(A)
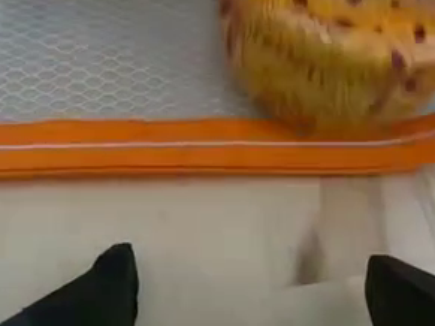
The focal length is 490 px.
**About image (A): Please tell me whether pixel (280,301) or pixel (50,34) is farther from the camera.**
pixel (50,34)

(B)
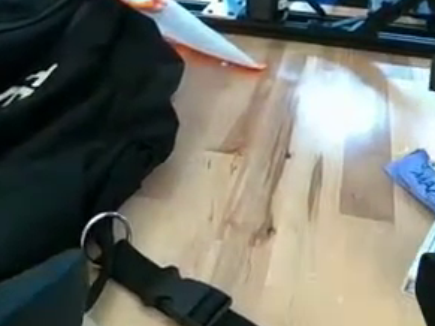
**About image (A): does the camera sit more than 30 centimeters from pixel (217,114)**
nope

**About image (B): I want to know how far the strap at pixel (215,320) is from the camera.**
27.9 centimeters

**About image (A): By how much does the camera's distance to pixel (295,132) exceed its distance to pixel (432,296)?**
4.3 centimeters

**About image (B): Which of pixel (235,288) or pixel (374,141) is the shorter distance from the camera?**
pixel (235,288)

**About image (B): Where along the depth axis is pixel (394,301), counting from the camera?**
31.2 centimeters

